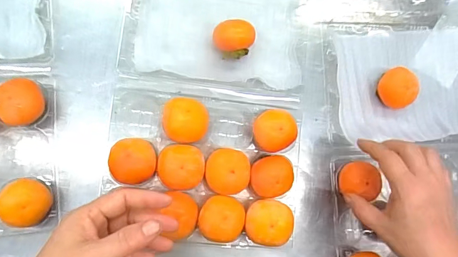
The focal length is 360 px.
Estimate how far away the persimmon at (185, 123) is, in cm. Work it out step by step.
Edge pixels: (161, 120), (209, 120)
Real size ≈ 5.5 cm
Apparent size = 209 − 161 = 48 px
Depth = focal length × real size ÷ apparent size = 360 × 5.5 ÷ 48 = 41.2 cm
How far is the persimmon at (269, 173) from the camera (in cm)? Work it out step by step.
Edge pixels: (250, 176), (294, 176)
Real size ≈ 5.2 cm
Apparent size = 294 − 250 = 44 px
Depth = focal length × real size ÷ apparent size = 360 × 5.2 ÷ 44 = 42.5 cm
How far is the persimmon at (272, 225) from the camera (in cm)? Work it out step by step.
Edge pixels: (244, 222), (294, 222)
Real size ≈ 5.7 cm
Apparent size = 294 − 244 = 50 px
Depth = focal length × real size ÷ apparent size = 360 × 5.7 ÷ 50 = 41.0 cm
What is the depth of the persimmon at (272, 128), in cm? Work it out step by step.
Edge pixels: (252, 130), (297, 130)
Real size ≈ 5.4 cm
Apparent size = 297 − 252 = 45 px
Depth = focal length × real size ÷ apparent size = 360 × 5.4 ÷ 45 = 43.2 cm
